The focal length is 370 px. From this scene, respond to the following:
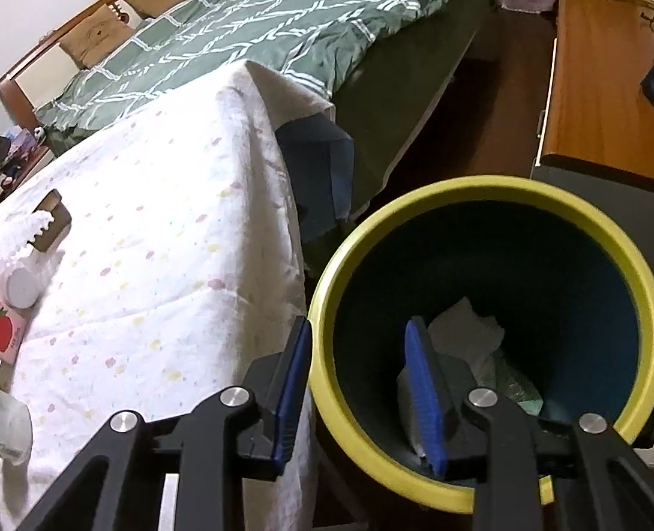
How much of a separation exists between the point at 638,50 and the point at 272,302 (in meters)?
0.921

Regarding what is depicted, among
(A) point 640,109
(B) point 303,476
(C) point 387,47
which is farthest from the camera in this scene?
(C) point 387,47

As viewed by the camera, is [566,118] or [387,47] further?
[387,47]

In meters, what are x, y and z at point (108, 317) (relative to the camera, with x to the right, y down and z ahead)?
(-0.160, 0.041, 0.235)

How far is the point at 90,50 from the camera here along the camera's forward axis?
1.696 metres

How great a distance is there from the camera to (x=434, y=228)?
0.291 metres

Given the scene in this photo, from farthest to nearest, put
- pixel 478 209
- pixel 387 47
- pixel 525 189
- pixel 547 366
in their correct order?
1. pixel 387 47
2. pixel 547 366
3. pixel 478 209
4. pixel 525 189

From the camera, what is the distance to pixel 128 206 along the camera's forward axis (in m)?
0.311

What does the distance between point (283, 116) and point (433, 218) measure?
264mm

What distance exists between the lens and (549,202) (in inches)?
9.47

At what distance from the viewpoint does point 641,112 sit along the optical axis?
1.326ft

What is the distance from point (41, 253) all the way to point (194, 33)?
168.8 centimetres

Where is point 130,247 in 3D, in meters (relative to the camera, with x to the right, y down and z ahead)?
(-0.162, -0.012, 0.273)

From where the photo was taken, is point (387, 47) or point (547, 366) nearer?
point (547, 366)

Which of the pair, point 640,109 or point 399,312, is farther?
point 640,109

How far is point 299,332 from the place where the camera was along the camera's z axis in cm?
11.2

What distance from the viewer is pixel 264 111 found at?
0.371 metres

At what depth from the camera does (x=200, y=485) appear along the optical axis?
2.19 inches

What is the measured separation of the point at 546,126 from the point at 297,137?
37.7cm

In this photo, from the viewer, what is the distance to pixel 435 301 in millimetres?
349

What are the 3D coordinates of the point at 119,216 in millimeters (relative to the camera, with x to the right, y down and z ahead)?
(-196, -42, 307)

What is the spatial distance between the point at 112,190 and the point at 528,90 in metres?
1.801

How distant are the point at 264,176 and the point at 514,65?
6.305 feet
